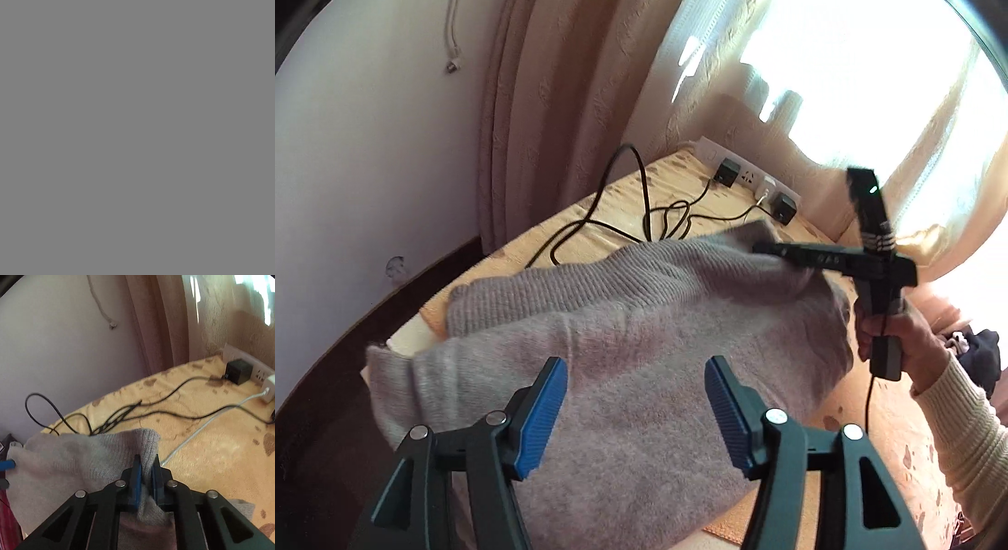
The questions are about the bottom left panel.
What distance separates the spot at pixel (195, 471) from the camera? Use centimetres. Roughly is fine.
14 cm
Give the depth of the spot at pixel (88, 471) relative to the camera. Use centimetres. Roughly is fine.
13 cm
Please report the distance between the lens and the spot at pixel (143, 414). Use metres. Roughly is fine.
0.22 m
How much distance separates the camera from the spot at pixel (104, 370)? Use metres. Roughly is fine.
0.87 m
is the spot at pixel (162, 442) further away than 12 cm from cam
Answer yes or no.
Yes
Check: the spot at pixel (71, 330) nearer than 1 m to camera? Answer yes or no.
Yes
